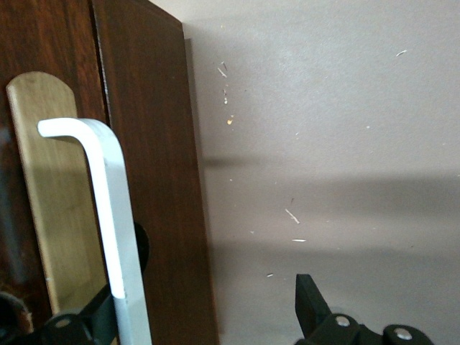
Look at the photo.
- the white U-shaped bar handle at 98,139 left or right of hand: Left.
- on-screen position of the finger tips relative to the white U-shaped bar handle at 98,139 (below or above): Below.
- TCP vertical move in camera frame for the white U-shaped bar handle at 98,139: Up.
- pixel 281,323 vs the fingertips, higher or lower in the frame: Lower.
